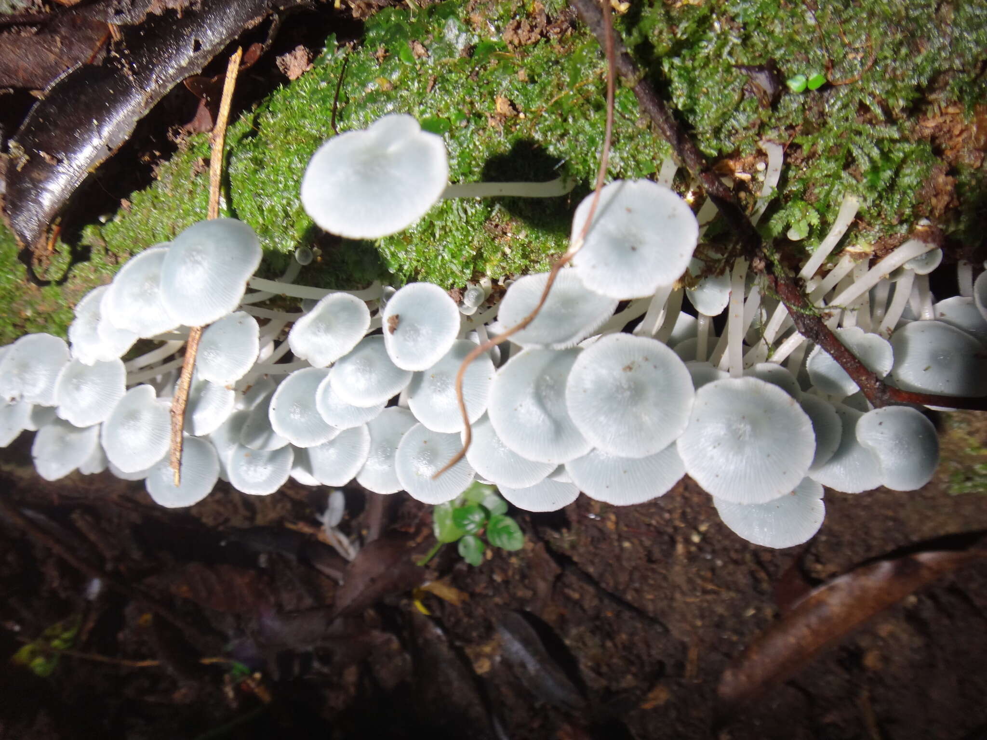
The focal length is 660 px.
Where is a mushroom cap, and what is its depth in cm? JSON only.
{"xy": [376, 178], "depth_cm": 8.2}
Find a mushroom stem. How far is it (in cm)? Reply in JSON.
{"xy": [510, 190], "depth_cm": 10.1}
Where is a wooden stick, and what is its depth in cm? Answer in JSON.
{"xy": [210, 213], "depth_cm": 11.3}
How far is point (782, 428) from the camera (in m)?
0.089
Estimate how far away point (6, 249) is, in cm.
13.1
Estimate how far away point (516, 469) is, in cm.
10.4
